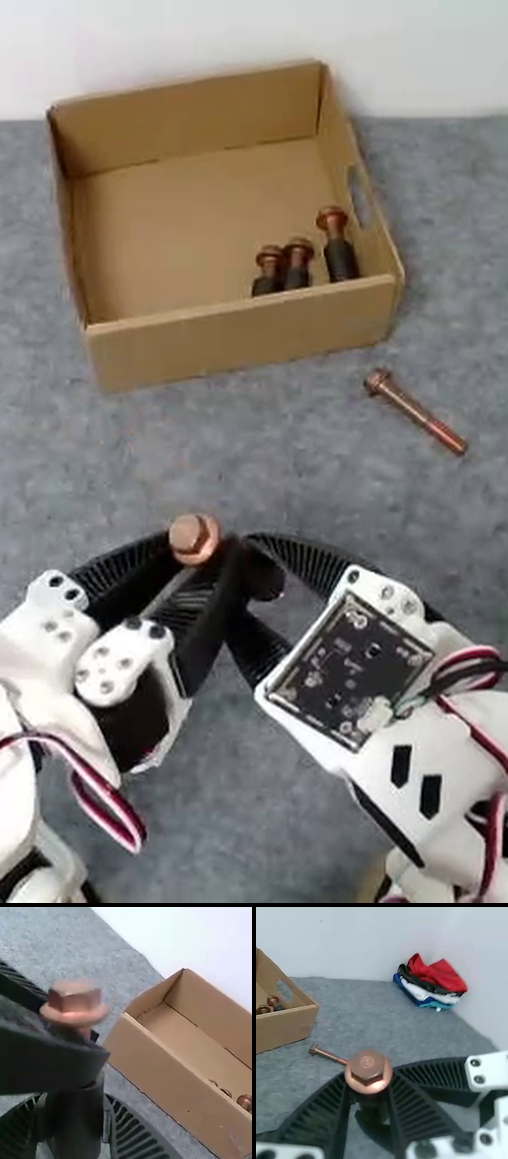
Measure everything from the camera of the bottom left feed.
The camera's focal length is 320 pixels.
- How much farther off is point [224, 1023] than the black sleeve at [71, 1126]?
- 0.364 meters
- How far is point [202, 994] from me, looking through this camera?
- 0.481 meters
- Looking at this photo, what's the depth of point [225, 1079]?
- 0.450 meters
- in the picture how much farther away point [131, 936] is than point [2, 1085]
- 0.518 meters
- Depth of point [242, 1134] from the viewer?
- 0.320 meters
- Looking at this photo, what's the depth of point [165, 1158]?
- 0.091 meters
